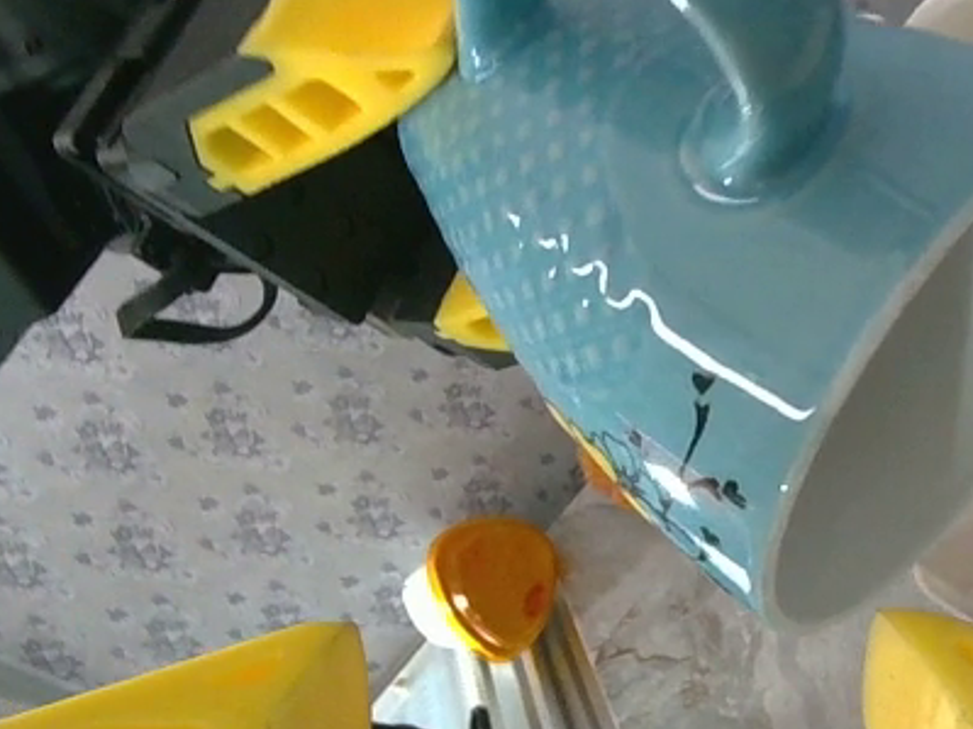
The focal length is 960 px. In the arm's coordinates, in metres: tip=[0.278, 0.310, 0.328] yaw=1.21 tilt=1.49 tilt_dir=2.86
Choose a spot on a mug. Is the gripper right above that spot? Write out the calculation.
Mug: pixel (749, 276)
Going straight down, the gripper lands: below the picture
Gap right in the picture ≈ 0.030 m
Gap up in the picture ≈ 0.029 m
Picture right, in the arm's axes = (cos(yaw), sin(yaw)) = (cos(1.21), sin(1.21)) = (0.353, 0.936)
Picture up, in the arm's axes = (-sin(yaw), cos(yaw)) = (-0.936, 0.353)
Move = gap right × picture right + gap up × picture up = 0.030 × (0.353, 0.936) + 0.029 × (-0.936, 0.353) = (-0.017, 0.038) m
New position = tip + move = (0.278, 0.310) + (-0.017, 0.038) = (0.261, 0.348) m
Distance to move = √((-0.017)² + 0.038²) = 0.042 m
Lined up (within 0.02 m)? 0.042 ≥ 0.02, so no
